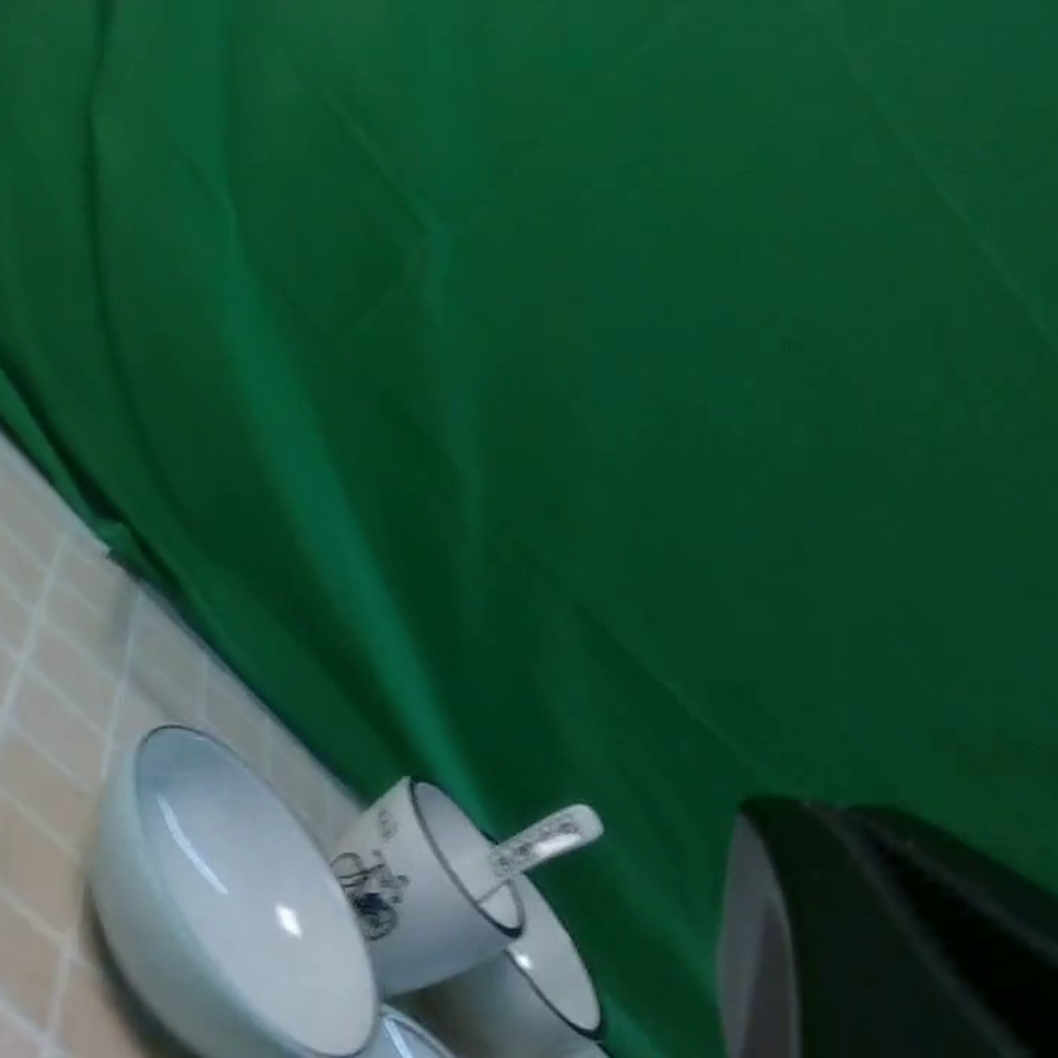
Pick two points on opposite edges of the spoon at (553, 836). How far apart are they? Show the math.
Real size ≈ 5.2 cm
Endpoints: (489, 871), (596, 814)
Size in pixels = sqrt((596 - 489)^2 + (871 - 814)^2) = 121 px
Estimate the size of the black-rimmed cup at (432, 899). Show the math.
Real size ≈ 7.4 cm
Endpoints: (390, 790), (461, 972)
Size in pixels = sqrt((461 - 390)^2 + (972 - 790)^2) = 195 px
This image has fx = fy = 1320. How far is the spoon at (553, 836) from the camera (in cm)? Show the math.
Depth = focal length * real size / size in pixels = 1320 * 5.2 / 121 = 56.7 cm
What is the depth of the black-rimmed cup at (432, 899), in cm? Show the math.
Depth = focal length * real size / size in pixels = 1320 * 7.4 / 195 = 50.1 cm
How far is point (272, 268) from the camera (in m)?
0.622
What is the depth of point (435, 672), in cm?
70.5
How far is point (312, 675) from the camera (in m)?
0.690
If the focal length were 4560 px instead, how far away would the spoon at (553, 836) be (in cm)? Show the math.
Depth = focal length * real size / size in pixels = 4560 * 5.2 / 121 = 196.0 cm
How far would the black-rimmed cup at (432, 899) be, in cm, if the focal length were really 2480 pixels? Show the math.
Depth = focal length * real size / size in pixels = 2480 * 7.4 / 195 = 94.1 cm
